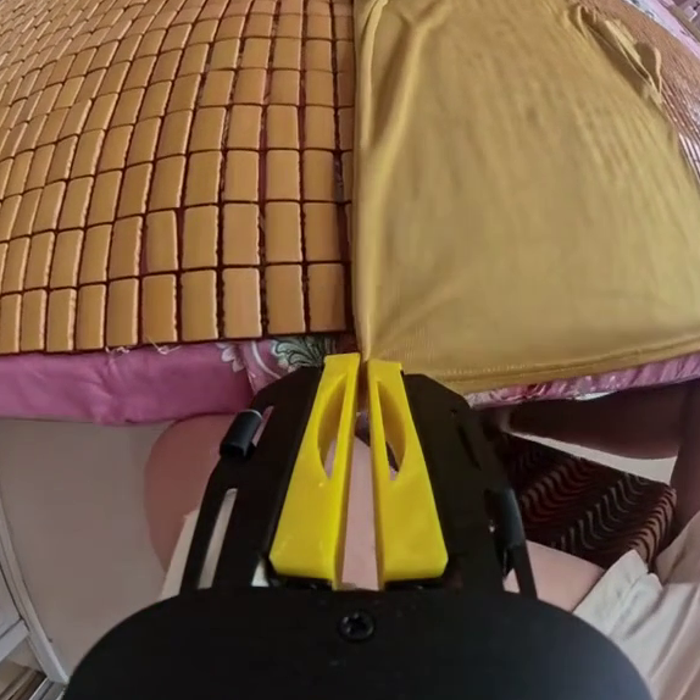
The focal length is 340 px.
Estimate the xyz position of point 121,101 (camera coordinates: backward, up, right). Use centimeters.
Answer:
(-19.6, 19.6, -18.4)

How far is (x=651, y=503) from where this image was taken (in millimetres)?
255

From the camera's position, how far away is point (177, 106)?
7.80 inches

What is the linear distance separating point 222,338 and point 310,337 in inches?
1.99

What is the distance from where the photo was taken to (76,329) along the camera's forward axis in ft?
0.59

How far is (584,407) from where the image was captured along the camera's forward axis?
1.856 feet

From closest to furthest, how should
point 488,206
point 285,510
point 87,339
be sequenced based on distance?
1. point 285,510
2. point 87,339
3. point 488,206

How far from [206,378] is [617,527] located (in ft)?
1.33

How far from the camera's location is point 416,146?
0.22 meters

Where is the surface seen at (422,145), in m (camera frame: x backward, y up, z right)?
(-0.220, 0.148, 0.051)

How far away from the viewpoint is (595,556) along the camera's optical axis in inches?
9.70

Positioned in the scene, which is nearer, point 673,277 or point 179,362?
point 179,362

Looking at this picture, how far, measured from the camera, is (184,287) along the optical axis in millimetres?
186

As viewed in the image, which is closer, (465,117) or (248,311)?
(248,311)

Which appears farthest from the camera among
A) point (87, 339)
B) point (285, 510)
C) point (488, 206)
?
point (488, 206)

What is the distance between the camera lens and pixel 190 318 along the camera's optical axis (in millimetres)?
186

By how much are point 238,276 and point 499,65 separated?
32.2 centimetres

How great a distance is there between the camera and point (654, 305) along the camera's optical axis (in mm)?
240

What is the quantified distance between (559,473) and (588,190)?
0.35 metres

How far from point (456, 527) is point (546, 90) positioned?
0.40 meters

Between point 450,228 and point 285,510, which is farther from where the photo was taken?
point 450,228

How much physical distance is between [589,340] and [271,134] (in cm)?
28.0

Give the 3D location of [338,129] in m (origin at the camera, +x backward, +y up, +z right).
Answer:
(-0.216, 0.156, -0.010)
